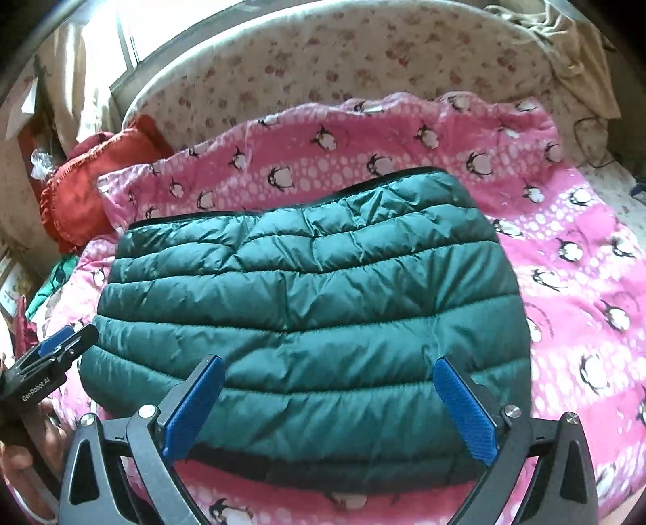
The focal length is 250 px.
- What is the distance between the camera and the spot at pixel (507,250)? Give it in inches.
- 11.2 inches.
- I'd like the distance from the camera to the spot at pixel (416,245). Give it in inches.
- 6.6 inches.
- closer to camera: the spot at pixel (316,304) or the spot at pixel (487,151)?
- The spot at pixel (316,304).
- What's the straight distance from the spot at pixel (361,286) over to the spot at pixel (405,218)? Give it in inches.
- 2.7 inches.
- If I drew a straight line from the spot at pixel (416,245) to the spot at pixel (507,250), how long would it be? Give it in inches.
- 8.9 inches.
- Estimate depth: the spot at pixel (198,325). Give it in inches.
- 6.3 inches.
